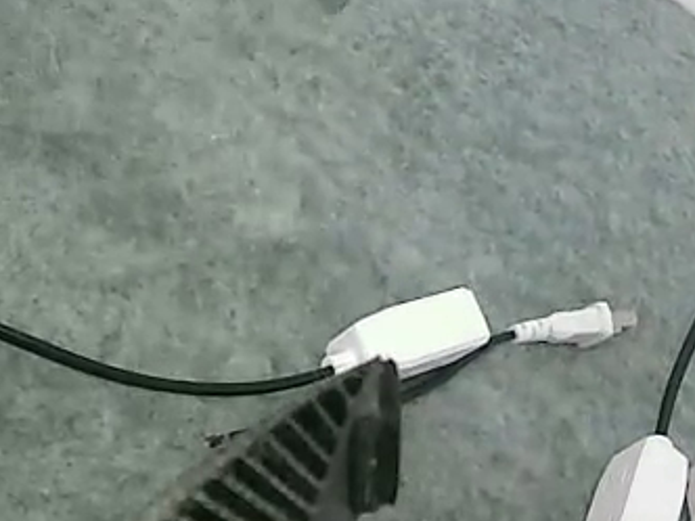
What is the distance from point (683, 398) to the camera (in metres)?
0.385

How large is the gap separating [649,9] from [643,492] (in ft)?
1.004

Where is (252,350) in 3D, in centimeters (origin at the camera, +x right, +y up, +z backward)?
(-3.0, -2.9, -31.2)

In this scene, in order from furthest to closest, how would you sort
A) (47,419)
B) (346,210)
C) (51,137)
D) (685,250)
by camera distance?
(685,250) → (346,210) → (51,137) → (47,419)

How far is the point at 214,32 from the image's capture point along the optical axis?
0.369 meters

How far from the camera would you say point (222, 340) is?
12.21 inches

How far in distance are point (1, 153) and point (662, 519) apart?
248 millimetres

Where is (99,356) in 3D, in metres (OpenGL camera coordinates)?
(-0.071, -0.028, -0.291)

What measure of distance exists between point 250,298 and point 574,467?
0.440 feet

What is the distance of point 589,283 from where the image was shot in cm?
39.3

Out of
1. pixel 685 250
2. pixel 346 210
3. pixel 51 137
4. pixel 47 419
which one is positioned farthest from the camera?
pixel 685 250

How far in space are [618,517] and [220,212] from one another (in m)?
0.171

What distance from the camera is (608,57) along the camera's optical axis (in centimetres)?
47.7

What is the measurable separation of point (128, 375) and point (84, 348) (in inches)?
0.59

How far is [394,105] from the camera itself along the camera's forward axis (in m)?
0.393

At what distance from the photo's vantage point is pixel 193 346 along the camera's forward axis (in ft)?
0.999

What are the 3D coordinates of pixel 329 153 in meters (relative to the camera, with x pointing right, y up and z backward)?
(-0.007, 0.041, -0.365)

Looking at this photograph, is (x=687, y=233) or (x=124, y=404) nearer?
(x=124, y=404)

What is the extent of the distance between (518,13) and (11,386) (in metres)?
0.299

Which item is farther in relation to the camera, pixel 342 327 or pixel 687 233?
pixel 687 233

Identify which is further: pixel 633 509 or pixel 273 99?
pixel 273 99

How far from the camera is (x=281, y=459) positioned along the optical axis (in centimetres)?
10.7

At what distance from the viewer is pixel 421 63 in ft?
1.355
